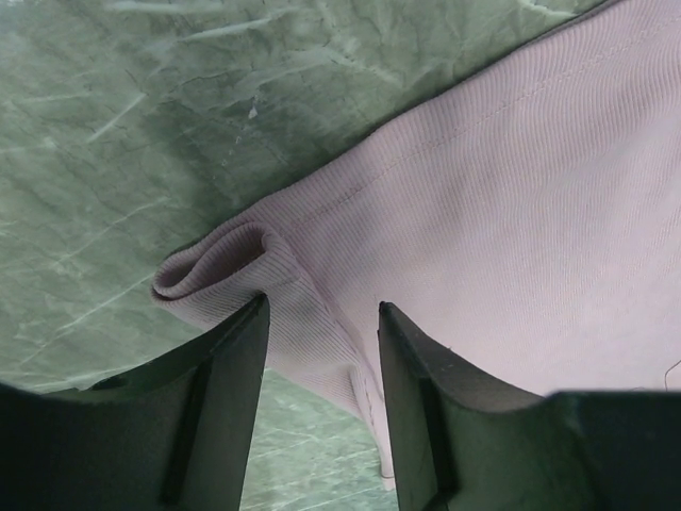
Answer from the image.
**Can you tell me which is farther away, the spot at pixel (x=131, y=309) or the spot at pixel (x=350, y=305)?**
the spot at pixel (x=350, y=305)

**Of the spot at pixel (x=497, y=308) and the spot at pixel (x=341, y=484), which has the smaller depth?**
the spot at pixel (x=497, y=308)

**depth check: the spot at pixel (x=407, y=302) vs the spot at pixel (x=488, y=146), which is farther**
the spot at pixel (x=407, y=302)

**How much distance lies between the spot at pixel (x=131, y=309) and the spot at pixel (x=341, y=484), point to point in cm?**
29.4 centimetres

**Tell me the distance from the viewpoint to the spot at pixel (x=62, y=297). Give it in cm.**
14.1 centimetres

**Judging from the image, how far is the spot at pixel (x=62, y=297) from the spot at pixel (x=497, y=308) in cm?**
20.2 centimetres

